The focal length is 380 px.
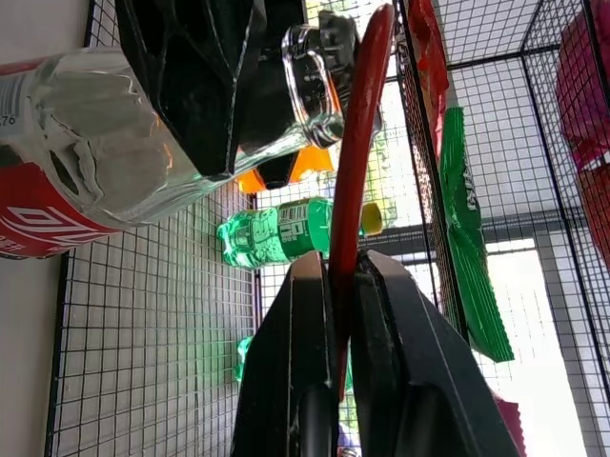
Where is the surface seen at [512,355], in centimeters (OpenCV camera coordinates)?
(10.7, 6.4, 19.0)

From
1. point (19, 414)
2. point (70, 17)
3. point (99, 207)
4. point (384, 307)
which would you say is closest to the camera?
point (384, 307)

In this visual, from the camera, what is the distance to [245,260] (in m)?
0.359

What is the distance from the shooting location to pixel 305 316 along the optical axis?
68mm

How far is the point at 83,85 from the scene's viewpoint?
99 mm

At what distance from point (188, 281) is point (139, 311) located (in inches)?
2.67

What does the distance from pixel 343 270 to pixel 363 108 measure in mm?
33

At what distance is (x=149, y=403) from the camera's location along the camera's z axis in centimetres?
24.4

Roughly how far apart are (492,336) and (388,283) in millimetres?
152

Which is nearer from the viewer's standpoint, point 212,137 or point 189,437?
point 212,137

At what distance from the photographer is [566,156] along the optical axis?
353 mm

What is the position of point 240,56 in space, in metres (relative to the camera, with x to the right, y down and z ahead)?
(-0.012, -0.033, 0.071)

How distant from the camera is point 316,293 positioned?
74mm

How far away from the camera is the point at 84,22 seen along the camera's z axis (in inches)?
9.31

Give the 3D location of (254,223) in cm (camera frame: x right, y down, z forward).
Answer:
(-4.4, -0.5, 35.5)

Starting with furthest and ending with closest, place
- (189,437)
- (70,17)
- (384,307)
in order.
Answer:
(189,437) → (70,17) → (384,307)

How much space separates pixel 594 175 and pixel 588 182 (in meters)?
0.011

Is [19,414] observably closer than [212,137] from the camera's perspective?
No

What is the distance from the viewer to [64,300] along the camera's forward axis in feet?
0.630

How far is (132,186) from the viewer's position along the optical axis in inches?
3.97

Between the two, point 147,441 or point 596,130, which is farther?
point 596,130

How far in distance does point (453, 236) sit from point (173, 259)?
20.4 cm

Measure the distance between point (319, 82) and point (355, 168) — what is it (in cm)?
2.6
